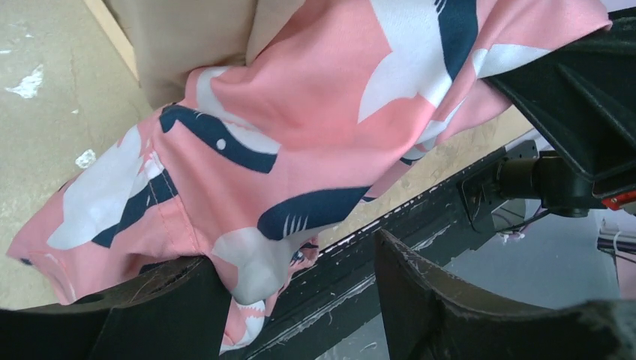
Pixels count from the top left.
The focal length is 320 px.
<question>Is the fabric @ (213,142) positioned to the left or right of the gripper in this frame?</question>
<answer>Left</answer>
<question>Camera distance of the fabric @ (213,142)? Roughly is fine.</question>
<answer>5 in</answer>
